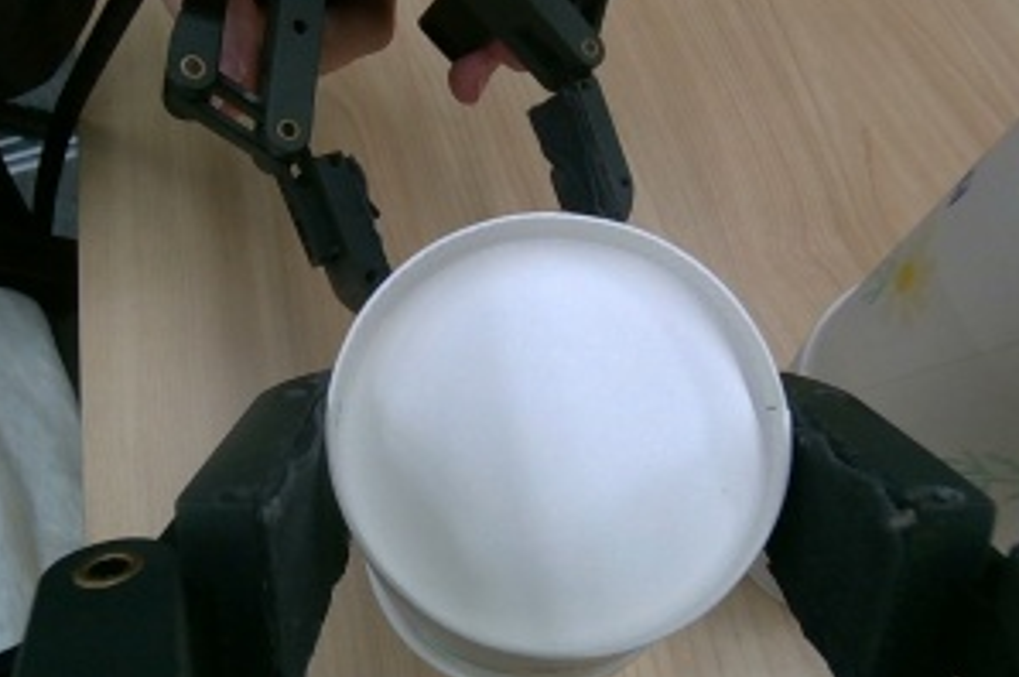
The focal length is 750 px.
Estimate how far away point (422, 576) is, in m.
0.081
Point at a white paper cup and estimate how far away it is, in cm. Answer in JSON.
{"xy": [562, 422], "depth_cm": 8.7}
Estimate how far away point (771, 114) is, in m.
0.327
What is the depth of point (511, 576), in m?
0.081
